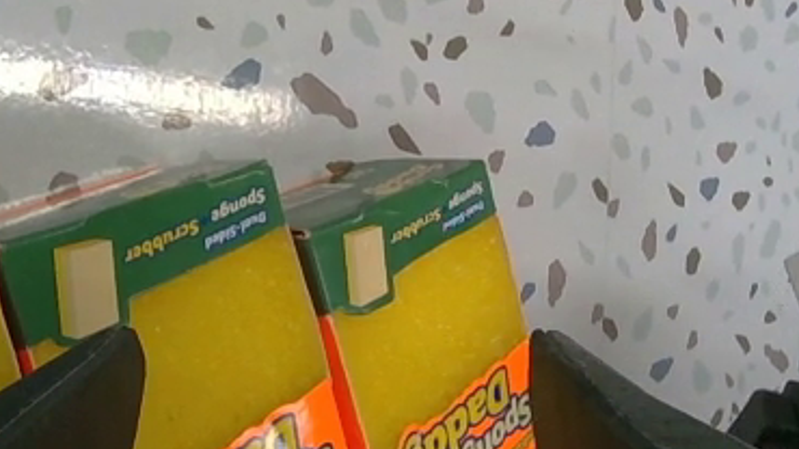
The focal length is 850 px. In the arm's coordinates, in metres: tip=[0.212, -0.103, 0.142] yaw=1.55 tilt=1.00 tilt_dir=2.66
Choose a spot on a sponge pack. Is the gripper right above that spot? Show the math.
Sponge pack: pixel (400, 240)
Spot straight below the gripper: (181, 306)
Error right in the image ≈ 0.067 m
Error up in the image ≈ 0.014 m
Image right, in the arm's axes = (cos(yaw), sin(yaw)) = (cos(1.55), sin(1.55)) = (0.021, 1.000)
Image up, in the arm's axes = (-sin(yaw), cos(yaw)) = (-1.000, 0.021)
Move = error right × image right + error up × image up = 0.067 × (0.021, 1.000) + 0.014 × (-1.000, 0.021) = (-0.013, 0.067) m
New position = tip + move = (0.212, -0.103) + (-0.013, 0.067) = (0.199, -0.036) m
Length of the move = √((-0.013)² + 0.067²) = 0.068 m
Lined up (within 0.02 m)? 0.068 ≥ 0.02, so no
